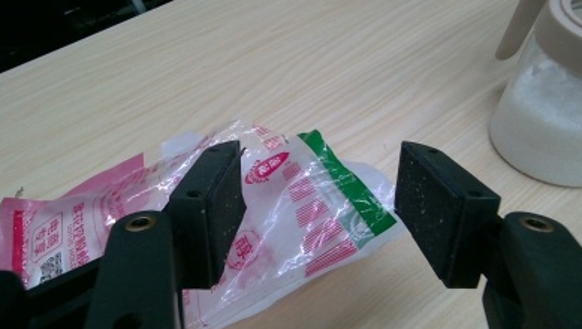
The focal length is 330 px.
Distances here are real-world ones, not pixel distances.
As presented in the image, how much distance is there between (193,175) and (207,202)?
13mm

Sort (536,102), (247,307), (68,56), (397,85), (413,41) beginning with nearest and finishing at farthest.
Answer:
(247,307), (536,102), (397,85), (413,41), (68,56)

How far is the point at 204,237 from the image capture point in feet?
0.254

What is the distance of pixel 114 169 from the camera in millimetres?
225

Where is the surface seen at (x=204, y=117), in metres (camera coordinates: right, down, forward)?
(-0.075, -0.041, 0.283)

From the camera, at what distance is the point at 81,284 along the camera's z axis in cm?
6.9

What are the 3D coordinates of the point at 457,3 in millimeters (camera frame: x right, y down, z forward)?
(173, -168, 333)

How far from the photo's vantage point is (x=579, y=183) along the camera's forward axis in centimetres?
18.6

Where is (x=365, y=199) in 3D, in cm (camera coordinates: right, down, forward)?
(3.7, 1.7, 15.9)

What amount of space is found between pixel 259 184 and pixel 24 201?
0.575ft

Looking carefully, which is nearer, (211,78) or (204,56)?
(211,78)

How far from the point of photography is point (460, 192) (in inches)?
2.98

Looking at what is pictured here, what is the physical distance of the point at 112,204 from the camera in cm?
19.0

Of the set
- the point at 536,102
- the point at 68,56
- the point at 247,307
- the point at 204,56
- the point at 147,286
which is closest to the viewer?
the point at 147,286

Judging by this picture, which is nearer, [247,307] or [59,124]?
[247,307]

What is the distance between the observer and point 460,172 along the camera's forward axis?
3.36 inches

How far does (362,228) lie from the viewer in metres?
0.151

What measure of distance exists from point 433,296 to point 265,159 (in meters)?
0.118

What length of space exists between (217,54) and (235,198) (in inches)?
10.85

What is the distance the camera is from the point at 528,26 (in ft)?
0.711

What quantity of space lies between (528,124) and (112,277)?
21.4 cm

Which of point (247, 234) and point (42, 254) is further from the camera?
point (42, 254)

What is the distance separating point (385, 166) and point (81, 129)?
26.8 centimetres
